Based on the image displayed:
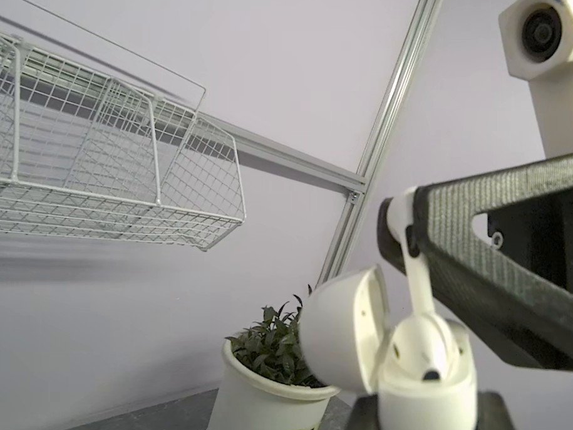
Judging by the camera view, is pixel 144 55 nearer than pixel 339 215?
Yes

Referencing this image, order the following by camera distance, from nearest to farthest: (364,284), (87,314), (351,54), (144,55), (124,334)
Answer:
1. (364,284)
2. (144,55)
3. (87,314)
4. (124,334)
5. (351,54)

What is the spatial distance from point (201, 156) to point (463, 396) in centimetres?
59.8

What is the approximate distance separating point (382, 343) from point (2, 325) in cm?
58.8

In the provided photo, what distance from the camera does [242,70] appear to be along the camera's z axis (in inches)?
25.13

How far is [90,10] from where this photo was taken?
49.2cm

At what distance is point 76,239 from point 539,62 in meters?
0.580

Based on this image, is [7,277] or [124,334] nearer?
[7,277]

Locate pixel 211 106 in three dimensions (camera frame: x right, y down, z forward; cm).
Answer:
(-9.4, -14.1, 62.9)

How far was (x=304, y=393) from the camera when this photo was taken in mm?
532

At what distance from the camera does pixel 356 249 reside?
3.110 feet

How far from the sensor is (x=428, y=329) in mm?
85

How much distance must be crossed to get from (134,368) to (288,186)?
0.338m

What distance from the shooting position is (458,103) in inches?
32.75

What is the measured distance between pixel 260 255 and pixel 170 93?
333mm

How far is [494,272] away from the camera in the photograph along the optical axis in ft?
0.298

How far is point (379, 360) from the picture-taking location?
9.1 centimetres

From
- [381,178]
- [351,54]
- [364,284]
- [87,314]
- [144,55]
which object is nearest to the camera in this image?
[364,284]

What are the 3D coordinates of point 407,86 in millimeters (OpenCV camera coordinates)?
(272, -275, 913)

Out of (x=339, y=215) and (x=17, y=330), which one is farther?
(x=339, y=215)

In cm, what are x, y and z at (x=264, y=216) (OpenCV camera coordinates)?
(-2.9, 0.1, 78.5)

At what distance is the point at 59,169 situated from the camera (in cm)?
53.9

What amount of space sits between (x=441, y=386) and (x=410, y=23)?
3.119 ft
